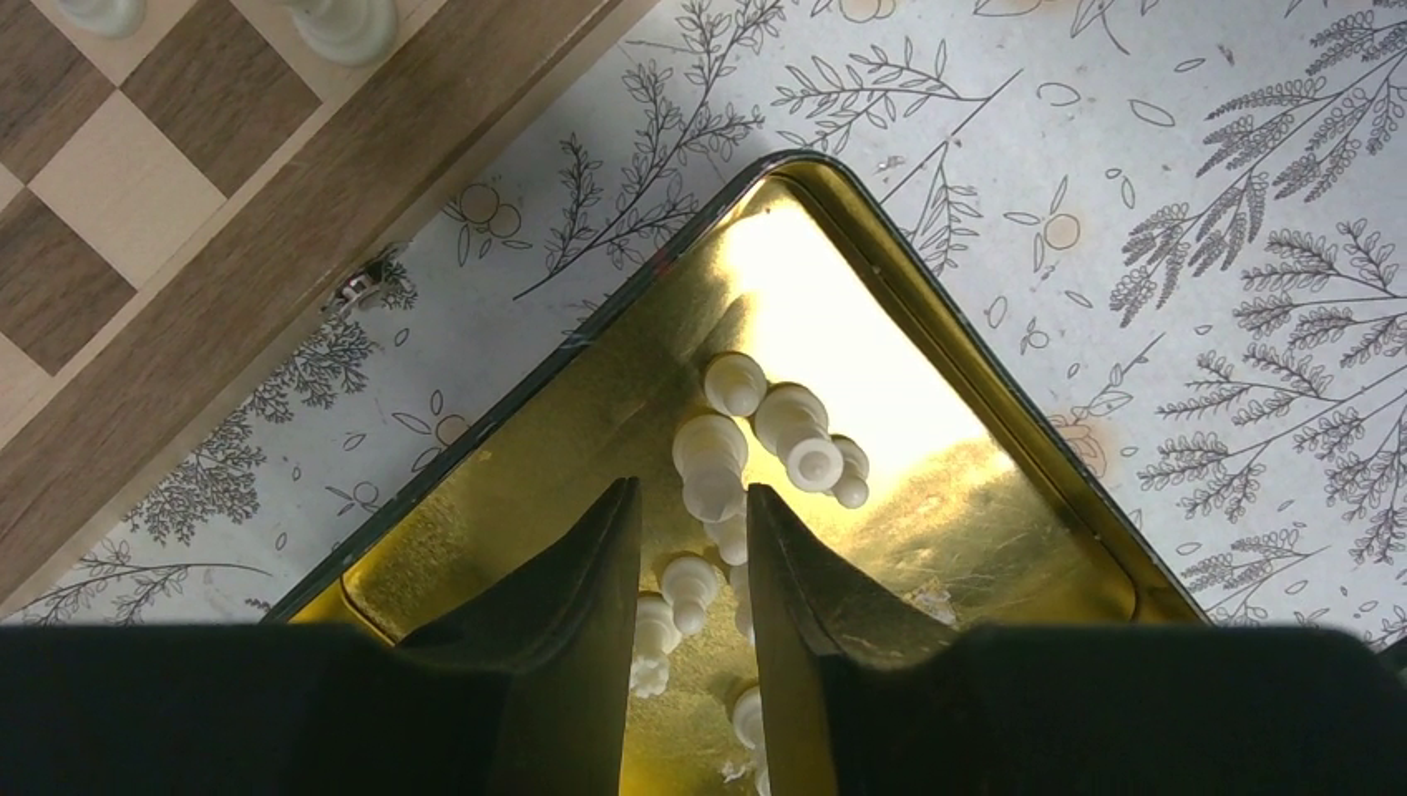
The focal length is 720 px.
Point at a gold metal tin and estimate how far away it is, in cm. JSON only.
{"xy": [989, 531], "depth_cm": 20.0}
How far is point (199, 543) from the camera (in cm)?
20.1
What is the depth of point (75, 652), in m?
0.03
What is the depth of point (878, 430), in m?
0.19
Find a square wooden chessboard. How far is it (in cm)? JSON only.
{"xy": [221, 165], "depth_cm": 15.4}
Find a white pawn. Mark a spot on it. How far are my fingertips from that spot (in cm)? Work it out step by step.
Where the fingertips would meet: pixel (696, 495), depth ≈ 14.9 cm
White pawn: pixel (691, 579), depth ≈ 19.5 cm
Ahead = object depth - fingertip depth = 19.5 - 14.9 = 4.6 cm
Right of the fingertips ≈ -0.2 cm
Down from the fingertips ≈ 2.9 cm
Distance = √(ahead² + right² + down²) = √(4.6² + (-0.2)² + 2.9²) = 5.4 cm
